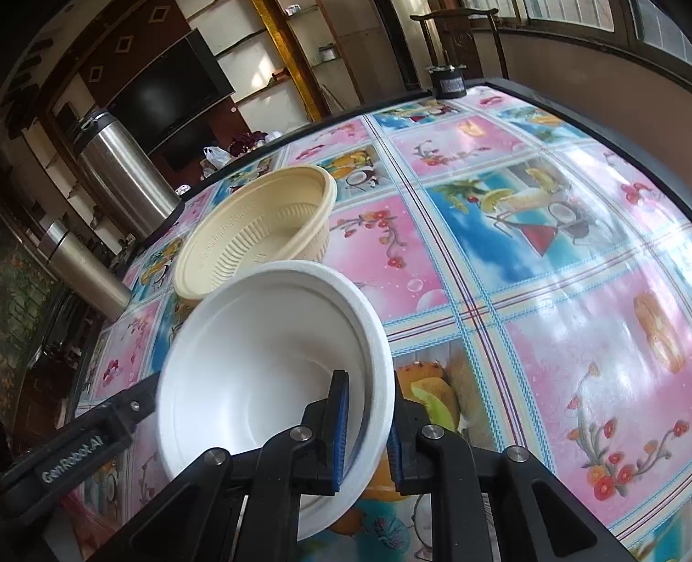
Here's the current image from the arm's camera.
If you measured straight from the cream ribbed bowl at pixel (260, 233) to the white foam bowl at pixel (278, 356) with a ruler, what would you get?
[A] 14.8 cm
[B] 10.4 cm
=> A
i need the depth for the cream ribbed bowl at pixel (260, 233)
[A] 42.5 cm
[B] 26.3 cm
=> B
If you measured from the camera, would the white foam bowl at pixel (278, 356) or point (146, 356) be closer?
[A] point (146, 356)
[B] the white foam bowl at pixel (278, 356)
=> B
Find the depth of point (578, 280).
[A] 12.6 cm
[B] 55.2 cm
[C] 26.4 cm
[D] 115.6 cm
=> A
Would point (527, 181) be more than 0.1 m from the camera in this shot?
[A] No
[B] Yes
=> B
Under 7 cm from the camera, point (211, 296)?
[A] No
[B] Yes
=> A
